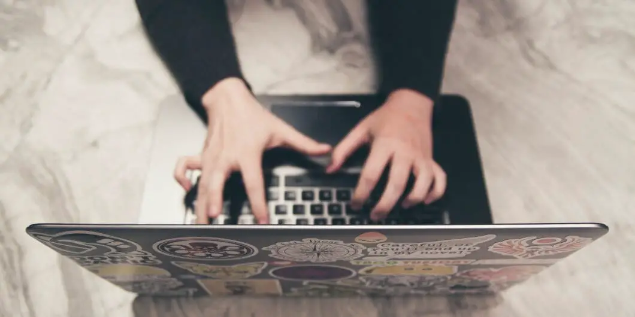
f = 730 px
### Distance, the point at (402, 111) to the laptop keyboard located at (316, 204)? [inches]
Approx. 5.9 inches.

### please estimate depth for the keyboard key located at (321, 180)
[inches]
Approx. 29.9 inches.

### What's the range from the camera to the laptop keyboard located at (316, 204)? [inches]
Approx. 29.2 inches.

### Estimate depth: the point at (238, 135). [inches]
Approx. 30.9 inches.

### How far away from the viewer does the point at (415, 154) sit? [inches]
Approx. 30.4 inches.

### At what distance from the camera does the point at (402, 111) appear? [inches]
Approx. 31.6 inches.

